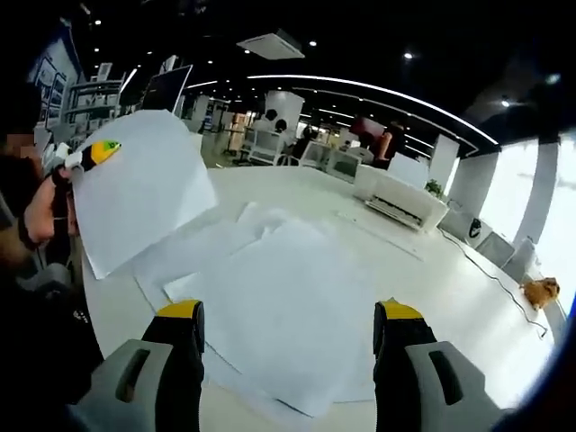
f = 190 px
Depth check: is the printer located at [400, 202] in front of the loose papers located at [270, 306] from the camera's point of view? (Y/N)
N
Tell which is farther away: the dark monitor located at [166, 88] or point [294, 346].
the dark monitor located at [166, 88]
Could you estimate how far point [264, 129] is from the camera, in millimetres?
roughly 2883 mm
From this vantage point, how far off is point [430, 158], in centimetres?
roughly 419.3 cm
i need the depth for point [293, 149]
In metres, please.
roughly 2.943 m
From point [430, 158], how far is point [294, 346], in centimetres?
roughly 608.1 cm
